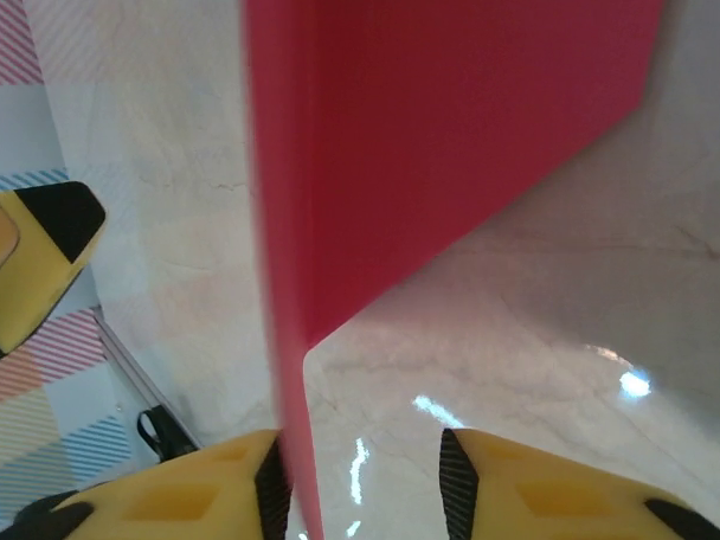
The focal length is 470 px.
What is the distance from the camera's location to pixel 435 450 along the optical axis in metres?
0.15

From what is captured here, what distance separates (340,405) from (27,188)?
0.451 feet

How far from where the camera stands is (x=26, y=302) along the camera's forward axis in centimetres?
16.0

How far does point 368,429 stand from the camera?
0.594 feet

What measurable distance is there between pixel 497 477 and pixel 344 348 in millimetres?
113

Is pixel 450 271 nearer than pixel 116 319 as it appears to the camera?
Yes

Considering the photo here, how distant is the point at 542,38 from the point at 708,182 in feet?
0.12

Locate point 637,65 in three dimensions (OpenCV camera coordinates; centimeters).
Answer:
(4.9, -3.6, 8.2)

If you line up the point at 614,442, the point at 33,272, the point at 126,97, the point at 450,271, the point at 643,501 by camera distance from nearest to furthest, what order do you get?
the point at 643,501 → the point at 614,442 → the point at 450,271 → the point at 33,272 → the point at 126,97

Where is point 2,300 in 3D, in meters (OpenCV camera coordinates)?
(-0.122, 0.010, 0.157)

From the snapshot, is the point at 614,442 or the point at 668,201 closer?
the point at 668,201

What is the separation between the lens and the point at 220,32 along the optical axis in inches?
7.16

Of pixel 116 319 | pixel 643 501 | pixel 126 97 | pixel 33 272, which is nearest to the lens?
pixel 643 501

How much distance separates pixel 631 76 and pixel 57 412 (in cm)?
71.0

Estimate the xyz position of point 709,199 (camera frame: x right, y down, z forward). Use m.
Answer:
(0.061, -0.012, 0.080)

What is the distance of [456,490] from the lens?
0.09 m

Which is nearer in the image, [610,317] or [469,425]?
[610,317]

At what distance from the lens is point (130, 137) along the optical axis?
296 millimetres

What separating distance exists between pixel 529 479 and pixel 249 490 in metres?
0.04

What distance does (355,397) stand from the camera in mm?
181

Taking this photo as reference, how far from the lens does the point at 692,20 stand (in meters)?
0.08

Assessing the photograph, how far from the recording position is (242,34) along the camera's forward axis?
17.2 centimetres

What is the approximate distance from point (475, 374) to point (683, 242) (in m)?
0.06
